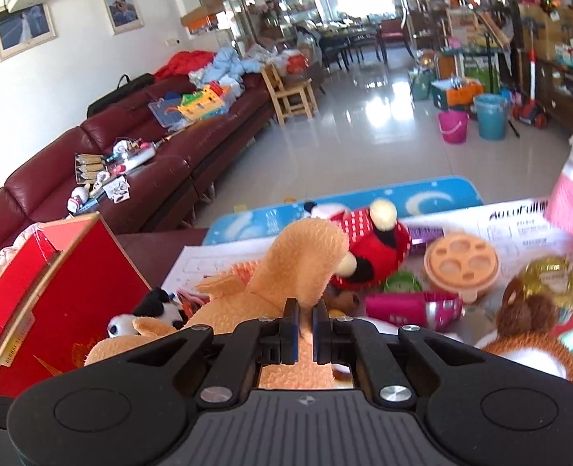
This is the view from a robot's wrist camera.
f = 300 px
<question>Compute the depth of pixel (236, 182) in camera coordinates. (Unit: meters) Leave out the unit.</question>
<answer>2.02</answer>
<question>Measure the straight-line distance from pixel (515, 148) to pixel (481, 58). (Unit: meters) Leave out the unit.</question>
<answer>1.23</answer>
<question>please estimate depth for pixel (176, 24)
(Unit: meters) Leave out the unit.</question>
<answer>2.64</answer>
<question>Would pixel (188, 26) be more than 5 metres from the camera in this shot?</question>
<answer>No.</answer>
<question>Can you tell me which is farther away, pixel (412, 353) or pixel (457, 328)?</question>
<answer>pixel (457, 328)</answer>
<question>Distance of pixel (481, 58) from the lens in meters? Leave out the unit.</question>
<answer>1.93</answer>
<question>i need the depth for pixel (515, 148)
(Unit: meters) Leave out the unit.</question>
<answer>1.36</answer>
